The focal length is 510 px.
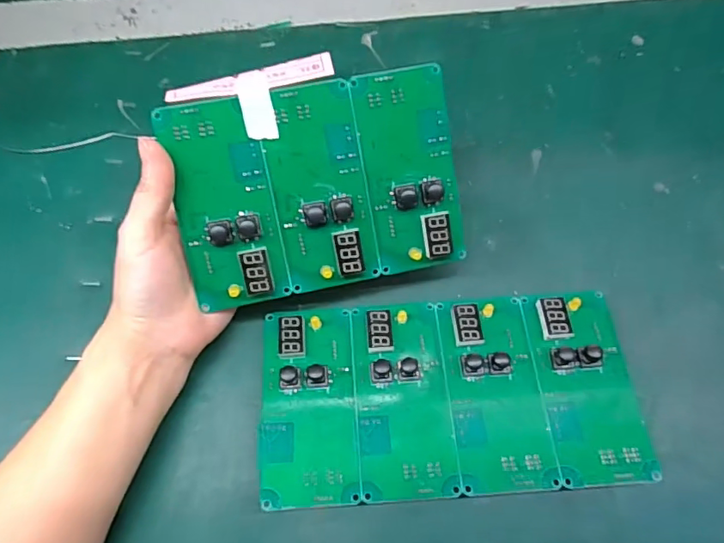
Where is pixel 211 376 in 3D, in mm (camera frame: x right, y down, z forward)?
(-86, 60, 295)

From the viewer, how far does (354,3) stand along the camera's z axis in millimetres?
395

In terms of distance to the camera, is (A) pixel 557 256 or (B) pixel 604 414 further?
(A) pixel 557 256

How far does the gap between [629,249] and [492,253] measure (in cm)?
8.5

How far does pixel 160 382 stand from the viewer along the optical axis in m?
0.26

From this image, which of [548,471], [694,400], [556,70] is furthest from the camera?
[556,70]

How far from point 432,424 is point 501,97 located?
23.0 cm

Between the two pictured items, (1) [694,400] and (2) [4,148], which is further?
(2) [4,148]

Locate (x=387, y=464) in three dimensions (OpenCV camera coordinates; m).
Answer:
(0.013, 0.099, 0.262)

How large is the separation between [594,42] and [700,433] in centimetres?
27.2

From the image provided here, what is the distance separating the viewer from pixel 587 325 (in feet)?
0.97

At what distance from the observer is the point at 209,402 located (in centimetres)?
28.9

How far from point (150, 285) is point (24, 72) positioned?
24.7 cm

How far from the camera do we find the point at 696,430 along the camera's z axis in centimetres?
28.1

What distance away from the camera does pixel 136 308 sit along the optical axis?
9.84 inches

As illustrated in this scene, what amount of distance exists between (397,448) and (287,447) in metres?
0.06

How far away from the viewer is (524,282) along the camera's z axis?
318mm

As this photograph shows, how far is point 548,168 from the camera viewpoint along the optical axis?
1.120 feet

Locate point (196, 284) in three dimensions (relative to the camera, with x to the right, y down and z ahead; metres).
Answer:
(-0.089, 0.007, 0.274)

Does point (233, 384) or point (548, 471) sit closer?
point (548, 471)

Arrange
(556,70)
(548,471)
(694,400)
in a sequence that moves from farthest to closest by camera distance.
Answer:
(556,70) > (694,400) > (548,471)

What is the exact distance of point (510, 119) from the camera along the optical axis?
0.35m

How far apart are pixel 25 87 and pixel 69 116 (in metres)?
0.04
